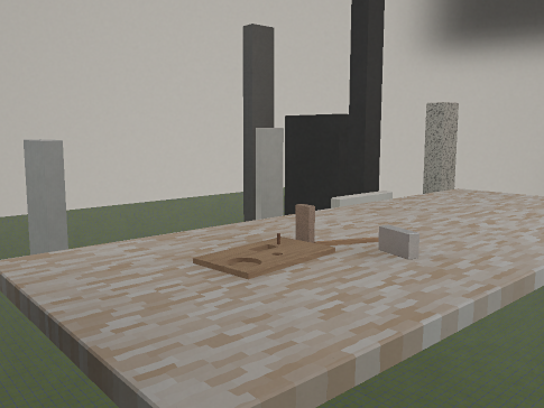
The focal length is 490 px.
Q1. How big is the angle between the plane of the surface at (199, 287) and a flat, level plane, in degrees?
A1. approximately 0 degrees

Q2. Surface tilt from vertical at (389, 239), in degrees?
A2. approximately 0 degrees

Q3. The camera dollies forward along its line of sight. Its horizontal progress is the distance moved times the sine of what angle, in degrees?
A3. approximately 81 degrees

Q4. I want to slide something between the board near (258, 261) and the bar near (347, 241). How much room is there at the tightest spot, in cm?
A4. approximately 1.0 centimetres

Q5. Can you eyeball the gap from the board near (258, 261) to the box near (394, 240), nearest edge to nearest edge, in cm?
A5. approximately 7.4 centimetres

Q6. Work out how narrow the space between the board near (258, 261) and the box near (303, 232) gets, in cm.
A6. approximately 0.8 centimetres

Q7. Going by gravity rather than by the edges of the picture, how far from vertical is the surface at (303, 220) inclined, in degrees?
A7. approximately 0 degrees

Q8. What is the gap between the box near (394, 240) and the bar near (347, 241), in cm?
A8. approximately 4.5 centimetres

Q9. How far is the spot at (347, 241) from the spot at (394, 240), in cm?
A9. approximately 9.3 centimetres

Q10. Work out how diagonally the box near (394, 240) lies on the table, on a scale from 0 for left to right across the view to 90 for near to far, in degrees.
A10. approximately 63 degrees

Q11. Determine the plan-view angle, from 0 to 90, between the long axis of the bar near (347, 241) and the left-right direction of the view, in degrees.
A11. approximately 19 degrees

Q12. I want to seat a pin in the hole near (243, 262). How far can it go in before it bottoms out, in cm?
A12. approximately 0.7 centimetres

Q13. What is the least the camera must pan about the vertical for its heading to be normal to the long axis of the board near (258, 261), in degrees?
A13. approximately 48 degrees

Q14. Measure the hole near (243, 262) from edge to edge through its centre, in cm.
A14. approximately 5.0 centimetres

